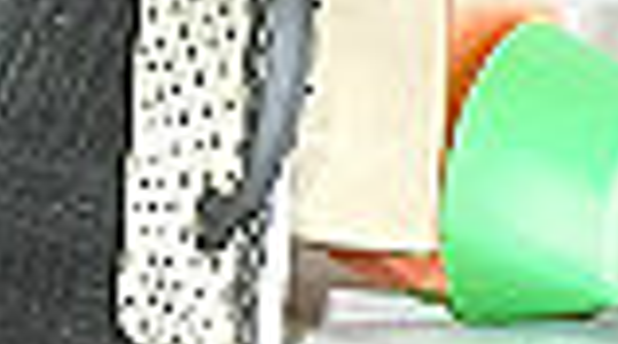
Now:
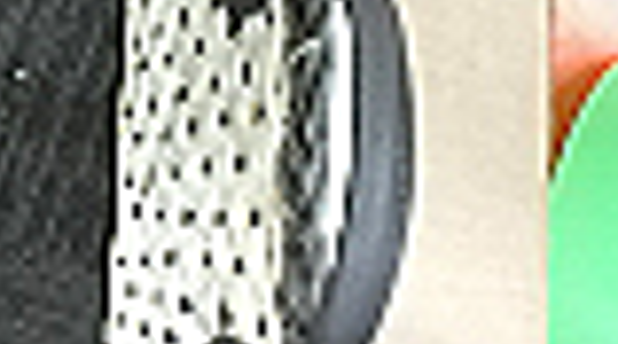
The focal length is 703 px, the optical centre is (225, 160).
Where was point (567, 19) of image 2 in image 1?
out of view
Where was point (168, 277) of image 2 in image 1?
[171, 165]
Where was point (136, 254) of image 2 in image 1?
[146, 155]
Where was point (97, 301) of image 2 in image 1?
[115, 197]
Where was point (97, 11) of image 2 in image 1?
out of view
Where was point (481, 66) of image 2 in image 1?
[392, 6]
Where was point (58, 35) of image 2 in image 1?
out of view
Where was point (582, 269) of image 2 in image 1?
[485, 171]
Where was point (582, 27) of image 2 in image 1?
out of view
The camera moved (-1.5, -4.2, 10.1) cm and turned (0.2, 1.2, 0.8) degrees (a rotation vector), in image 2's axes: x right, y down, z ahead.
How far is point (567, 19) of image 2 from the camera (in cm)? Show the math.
Match in image 1: out of view, so can't triangulate
Estimated depth ≈ 36.5 cm
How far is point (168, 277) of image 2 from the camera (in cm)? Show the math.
Match in image 1: (171, 165)
Lens distortion: small
Corrected for the turn = (171, 165) rotated by (-0.2, -1.2, -0.8) degrees = (156, 168)
Disparity in y = 168 - 277 = -109 px
Pixels from centre = 168 - 160 = 8 px
Depth = (focal length · move down - pixels from centre · move ahead) / disparity = (703 · (-4.2) - 8 · 10.1) / (-109) = (-2952.6 - 80.8) / (-109) = -3033.4 / (-109) = 27.8 cm
